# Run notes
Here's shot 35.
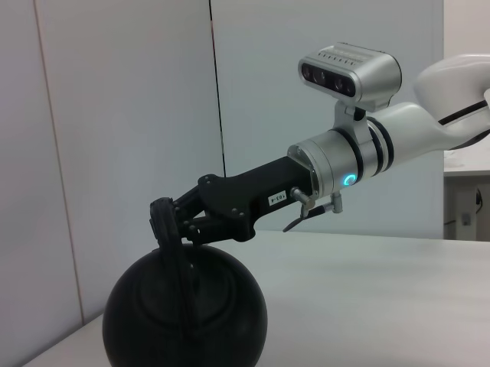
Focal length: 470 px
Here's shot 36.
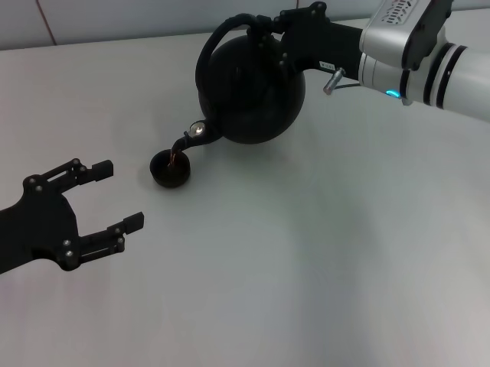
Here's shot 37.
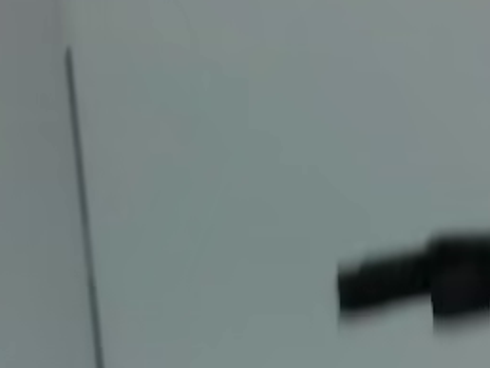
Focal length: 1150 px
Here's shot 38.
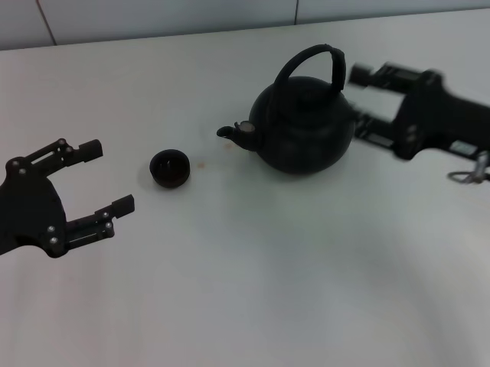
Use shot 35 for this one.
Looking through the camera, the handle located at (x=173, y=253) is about 0.348 m away.
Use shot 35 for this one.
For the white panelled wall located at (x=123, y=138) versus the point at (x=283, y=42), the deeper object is the point at (x=283, y=42).
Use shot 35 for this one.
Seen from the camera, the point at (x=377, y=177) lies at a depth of 0.810 m.
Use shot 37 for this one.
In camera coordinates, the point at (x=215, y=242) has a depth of 0.883 m.
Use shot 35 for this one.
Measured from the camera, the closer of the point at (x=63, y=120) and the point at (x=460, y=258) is the point at (x=63, y=120).
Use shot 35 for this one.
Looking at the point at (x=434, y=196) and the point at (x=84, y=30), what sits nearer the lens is the point at (x=84, y=30).
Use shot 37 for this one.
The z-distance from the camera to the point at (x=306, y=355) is 0.875 m.
